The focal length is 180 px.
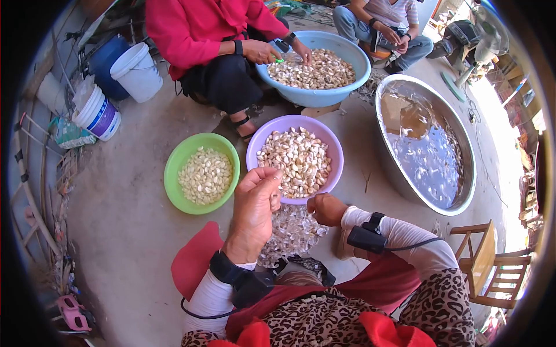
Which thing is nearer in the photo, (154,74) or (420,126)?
(420,126)

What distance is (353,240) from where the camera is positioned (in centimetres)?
27.3

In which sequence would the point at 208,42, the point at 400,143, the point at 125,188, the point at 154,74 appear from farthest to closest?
the point at 154,74, the point at 125,188, the point at 400,143, the point at 208,42

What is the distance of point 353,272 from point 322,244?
0.639 feet

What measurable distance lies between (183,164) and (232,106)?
37.9 cm

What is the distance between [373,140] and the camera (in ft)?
2.51

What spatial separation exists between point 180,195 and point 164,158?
0.842ft

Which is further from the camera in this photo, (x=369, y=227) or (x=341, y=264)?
(x=341, y=264)

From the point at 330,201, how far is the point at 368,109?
2.382 ft

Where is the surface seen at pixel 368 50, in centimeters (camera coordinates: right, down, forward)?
(59.5, -82.0, 84.4)

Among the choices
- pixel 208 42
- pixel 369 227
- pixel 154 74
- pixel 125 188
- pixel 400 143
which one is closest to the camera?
pixel 369 227

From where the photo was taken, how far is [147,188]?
71.4 cm

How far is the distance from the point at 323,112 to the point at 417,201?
0.67 m

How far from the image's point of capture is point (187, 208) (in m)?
0.62

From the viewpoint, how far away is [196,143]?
726 mm

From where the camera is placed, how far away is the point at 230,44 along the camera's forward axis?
0.40 m

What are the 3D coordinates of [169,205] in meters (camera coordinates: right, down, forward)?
(-0.498, 0.140, 0.692)

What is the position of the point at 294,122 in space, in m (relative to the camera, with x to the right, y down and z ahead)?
(0.071, -0.220, 0.726)

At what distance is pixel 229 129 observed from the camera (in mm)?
816

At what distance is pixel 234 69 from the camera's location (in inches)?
16.24

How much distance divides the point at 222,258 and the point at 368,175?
713 mm

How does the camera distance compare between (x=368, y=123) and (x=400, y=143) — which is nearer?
(x=400, y=143)

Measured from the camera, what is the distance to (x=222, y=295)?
202mm
